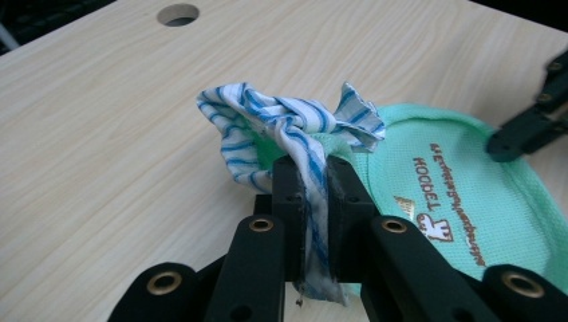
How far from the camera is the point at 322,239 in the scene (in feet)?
0.294

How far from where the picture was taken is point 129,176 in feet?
0.721

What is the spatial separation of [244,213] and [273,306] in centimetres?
15.7

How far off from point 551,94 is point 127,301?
260 mm

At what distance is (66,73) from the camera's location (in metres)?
0.283

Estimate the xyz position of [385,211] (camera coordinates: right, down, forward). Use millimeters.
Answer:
(73, 36, 206)

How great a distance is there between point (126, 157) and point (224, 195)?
0.087 meters

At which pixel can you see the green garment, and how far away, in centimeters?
[454,195], 21.5 centimeters

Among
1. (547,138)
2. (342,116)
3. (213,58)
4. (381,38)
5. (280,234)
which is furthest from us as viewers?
(381,38)

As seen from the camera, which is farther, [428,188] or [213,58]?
[213,58]

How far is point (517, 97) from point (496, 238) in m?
0.158

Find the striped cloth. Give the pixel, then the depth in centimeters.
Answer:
(281,124), 11.1 centimeters

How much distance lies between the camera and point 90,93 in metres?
0.268

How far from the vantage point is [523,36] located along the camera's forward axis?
32.7cm

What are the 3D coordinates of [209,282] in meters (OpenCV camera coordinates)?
(-0.016, 0.027, 0.064)

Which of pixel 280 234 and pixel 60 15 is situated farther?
pixel 60 15

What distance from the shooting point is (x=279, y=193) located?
0.084 m

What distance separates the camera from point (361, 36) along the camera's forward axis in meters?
0.322

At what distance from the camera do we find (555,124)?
189 mm
